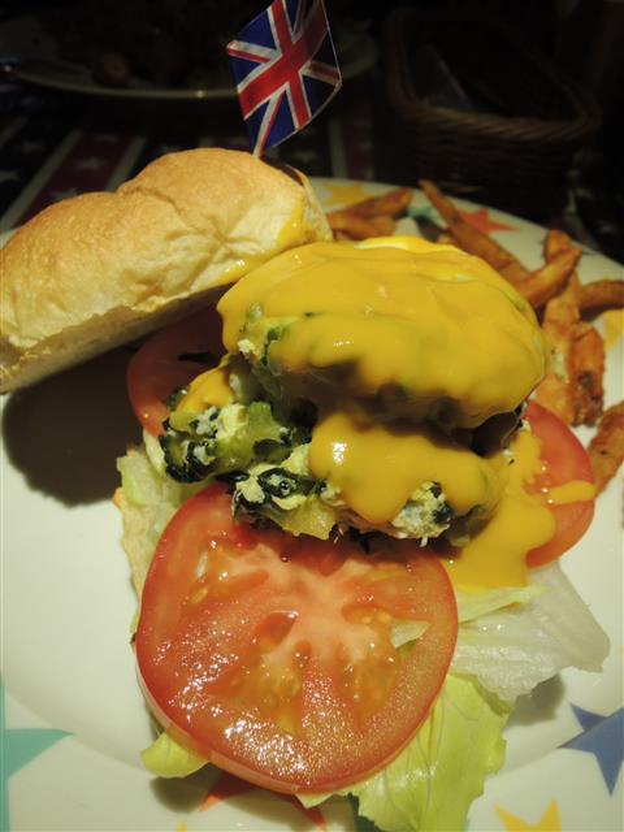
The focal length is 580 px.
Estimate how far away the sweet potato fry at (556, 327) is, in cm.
22.5
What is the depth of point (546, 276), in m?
0.224
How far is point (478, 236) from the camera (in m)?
0.256
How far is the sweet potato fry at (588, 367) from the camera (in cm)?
20.8
